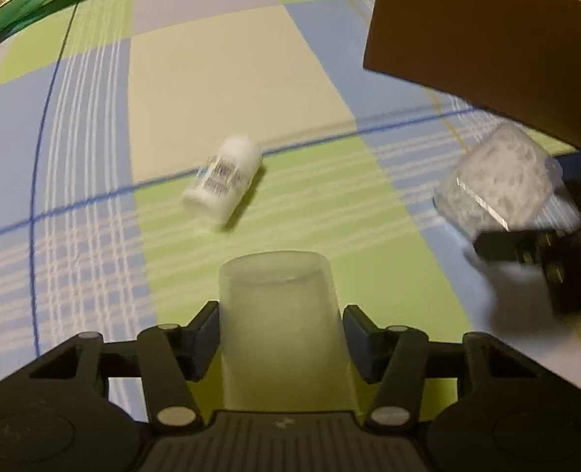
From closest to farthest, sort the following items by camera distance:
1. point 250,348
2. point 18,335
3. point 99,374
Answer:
point 99,374 < point 250,348 < point 18,335

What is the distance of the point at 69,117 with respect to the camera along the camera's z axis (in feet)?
0.723

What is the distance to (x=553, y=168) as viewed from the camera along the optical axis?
0.183 meters

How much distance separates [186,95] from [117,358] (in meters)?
0.198

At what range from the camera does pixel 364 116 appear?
232mm

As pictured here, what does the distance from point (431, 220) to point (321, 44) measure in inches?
6.74

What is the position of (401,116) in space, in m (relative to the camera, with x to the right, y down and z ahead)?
(0.077, -0.082, 0.234)

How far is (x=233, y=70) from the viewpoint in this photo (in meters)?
0.246

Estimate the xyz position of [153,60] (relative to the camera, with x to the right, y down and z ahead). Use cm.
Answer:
(-10.8, -13.9, 25.0)

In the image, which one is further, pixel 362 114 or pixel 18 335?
pixel 362 114

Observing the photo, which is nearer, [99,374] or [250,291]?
[99,374]

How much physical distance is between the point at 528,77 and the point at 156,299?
28.1cm

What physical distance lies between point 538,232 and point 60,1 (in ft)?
1.586

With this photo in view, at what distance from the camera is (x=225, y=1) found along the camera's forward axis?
11.65 inches

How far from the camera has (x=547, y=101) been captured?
8.40 inches

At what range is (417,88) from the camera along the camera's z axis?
0.249m

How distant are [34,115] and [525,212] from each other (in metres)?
0.344

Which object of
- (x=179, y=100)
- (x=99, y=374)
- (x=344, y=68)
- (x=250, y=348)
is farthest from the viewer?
(x=344, y=68)

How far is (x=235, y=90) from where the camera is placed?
23.7 centimetres

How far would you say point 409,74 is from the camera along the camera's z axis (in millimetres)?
244

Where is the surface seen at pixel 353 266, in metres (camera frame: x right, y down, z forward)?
(0.032, 0.016, 0.183)

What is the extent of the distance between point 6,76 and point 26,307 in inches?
9.65

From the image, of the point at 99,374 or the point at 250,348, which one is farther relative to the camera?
the point at 250,348
